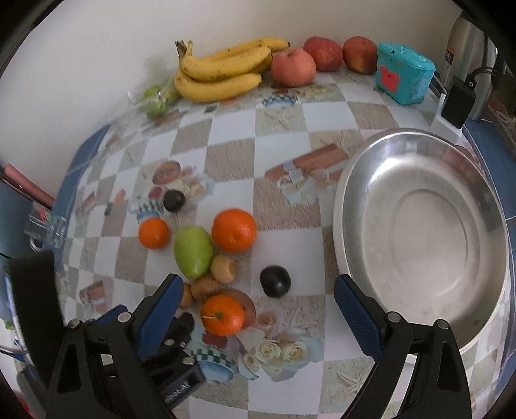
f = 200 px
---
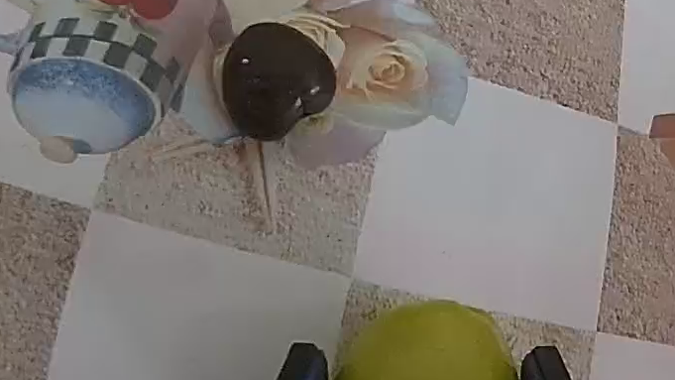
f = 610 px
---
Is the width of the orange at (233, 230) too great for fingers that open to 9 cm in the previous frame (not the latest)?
No

